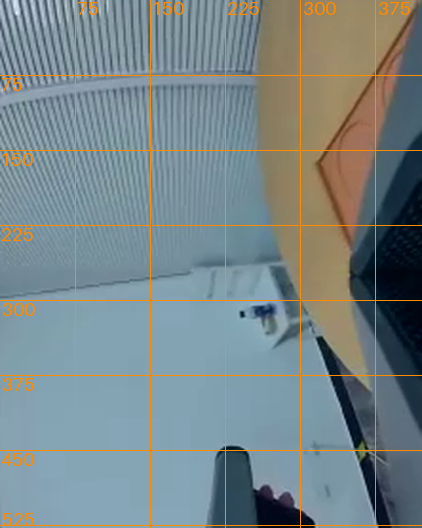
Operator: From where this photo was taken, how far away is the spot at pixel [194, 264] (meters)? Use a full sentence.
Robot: The distance between the lens and the spot at pixel [194, 264] is 1.68m.
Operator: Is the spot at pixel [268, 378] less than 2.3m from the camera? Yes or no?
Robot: yes
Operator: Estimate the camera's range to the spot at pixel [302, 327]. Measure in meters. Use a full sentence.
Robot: The camera sees the spot at pixel [302, 327] at a depth of 1.94m.
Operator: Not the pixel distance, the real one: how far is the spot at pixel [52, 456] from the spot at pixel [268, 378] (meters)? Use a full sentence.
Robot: Taking depth into account, the spot at pixel [52, 456] and the spot at pixel [268, 378] are 1.37m apart.
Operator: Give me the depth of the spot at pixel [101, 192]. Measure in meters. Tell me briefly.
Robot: The spot at pixel [101, 192] sits 1.13m from the camera.
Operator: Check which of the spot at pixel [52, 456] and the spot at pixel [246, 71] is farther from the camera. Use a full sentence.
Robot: Of the pair the spot at pixel [52, 456] and the spot at pixel [246, 71], the one farther out is the spot at pixel [52, 456].
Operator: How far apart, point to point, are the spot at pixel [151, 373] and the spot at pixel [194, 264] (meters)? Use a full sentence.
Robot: The distance from the spot at pixel [151, 373] to the spot at pixel [194, 264] is 0.71m.
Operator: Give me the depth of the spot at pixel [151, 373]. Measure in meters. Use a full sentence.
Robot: The distance from the camera to the spot at pixel [151, 373] is 1.65m.
